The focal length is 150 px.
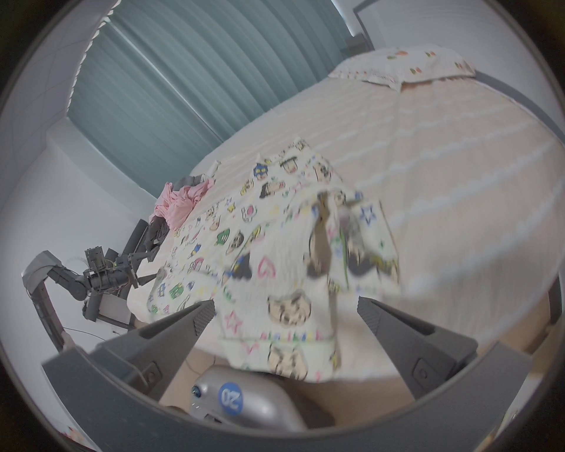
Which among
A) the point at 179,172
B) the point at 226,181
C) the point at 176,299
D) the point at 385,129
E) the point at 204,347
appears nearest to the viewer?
the point at 204,347

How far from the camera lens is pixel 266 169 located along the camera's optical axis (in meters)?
0.365

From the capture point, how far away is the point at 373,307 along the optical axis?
0.073 metres

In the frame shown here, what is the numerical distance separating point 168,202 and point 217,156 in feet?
1.743

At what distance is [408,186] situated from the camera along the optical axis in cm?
15.3

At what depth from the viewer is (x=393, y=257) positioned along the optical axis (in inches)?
4.94

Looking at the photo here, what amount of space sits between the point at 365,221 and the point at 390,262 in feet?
0.180

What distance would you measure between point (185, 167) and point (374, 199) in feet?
7.353

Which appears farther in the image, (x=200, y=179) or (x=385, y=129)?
(x=200, y=179)

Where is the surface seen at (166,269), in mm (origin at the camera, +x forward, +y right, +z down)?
(401, -364, 135)

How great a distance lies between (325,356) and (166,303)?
0.367 meters

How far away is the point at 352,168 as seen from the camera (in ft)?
0.744

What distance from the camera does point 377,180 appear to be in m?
0.188

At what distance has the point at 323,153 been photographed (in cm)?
29.1

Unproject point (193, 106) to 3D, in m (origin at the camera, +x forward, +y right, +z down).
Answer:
(1.176, -0.920, -1.235)

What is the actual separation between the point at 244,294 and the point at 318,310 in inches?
3.36

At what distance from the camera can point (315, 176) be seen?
0.254m

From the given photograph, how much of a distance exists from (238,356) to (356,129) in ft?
1.483

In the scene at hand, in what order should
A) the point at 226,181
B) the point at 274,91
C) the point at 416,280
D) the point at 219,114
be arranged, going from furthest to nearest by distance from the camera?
the point at 219,114 > the point at 274,91 > the point at 226,181 > the point at 416,280

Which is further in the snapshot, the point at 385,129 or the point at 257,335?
the point at 385,129

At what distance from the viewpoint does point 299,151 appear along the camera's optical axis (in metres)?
0.326

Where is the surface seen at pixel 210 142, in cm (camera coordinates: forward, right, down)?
(151.0, -82.1, -96.1)

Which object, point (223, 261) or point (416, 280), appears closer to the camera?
point (416, 280)
